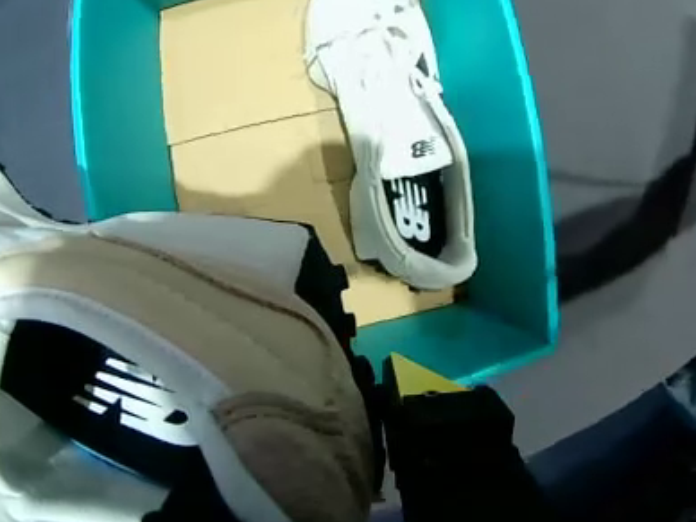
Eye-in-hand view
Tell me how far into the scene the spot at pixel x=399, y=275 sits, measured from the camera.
approx. 28.4 cm
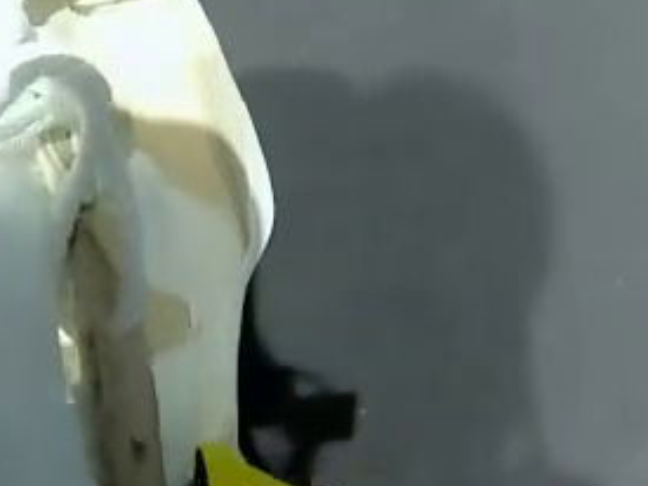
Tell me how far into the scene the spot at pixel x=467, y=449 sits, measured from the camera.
approx. 18.1 cm
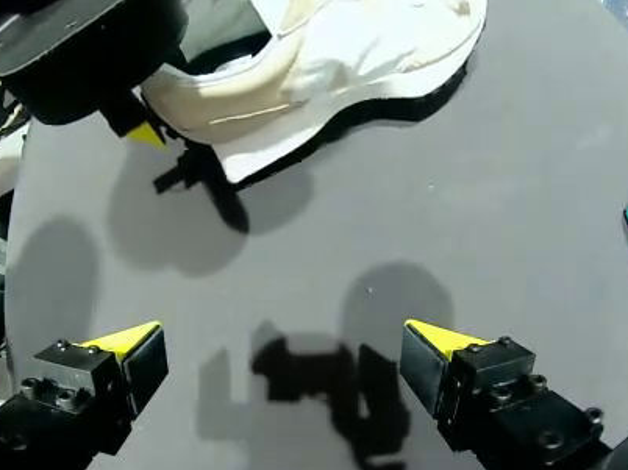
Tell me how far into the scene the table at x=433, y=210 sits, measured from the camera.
approx. 22.9 cm
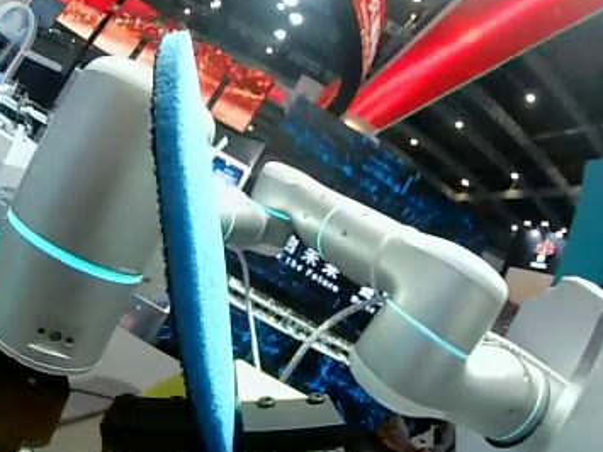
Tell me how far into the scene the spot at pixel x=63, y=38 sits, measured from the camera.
approx. 474.3 cm
